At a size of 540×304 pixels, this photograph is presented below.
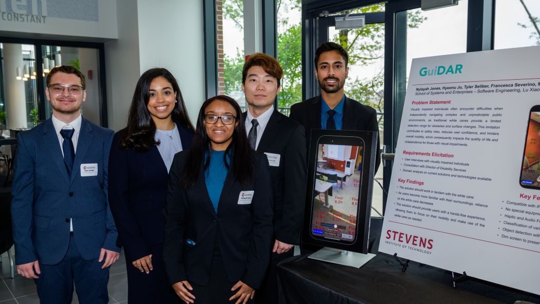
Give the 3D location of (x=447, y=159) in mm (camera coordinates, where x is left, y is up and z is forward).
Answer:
(-634, -28, 1430)

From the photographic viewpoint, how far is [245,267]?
1.62m

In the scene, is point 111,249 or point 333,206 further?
point 111,249

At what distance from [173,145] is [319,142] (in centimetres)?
80

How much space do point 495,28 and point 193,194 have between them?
248cm

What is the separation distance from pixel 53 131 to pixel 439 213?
71.6 inches

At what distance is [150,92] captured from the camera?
1968mm

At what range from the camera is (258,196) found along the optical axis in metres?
1.66

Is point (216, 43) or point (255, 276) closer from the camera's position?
point (255, 276)

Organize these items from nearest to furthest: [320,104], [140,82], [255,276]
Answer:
[255,276] < [140,82] < [320,104]

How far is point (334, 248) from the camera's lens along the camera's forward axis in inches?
65.7

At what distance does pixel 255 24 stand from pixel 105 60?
3.06m

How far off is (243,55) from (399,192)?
13.8ft

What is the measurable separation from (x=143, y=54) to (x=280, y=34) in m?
1.94

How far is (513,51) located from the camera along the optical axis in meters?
1.35

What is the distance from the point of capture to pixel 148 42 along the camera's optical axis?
5.47 meters

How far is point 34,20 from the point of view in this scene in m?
5.42

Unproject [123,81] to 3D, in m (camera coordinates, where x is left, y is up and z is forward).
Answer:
(2.21, 1.07, 6.02)

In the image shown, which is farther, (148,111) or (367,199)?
(148,111)

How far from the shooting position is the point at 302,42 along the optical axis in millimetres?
3994

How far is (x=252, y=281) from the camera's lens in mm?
1596

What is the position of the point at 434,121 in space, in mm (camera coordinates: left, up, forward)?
(-619, 114, 1500)

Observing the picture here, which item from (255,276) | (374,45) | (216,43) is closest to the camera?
(255,276)
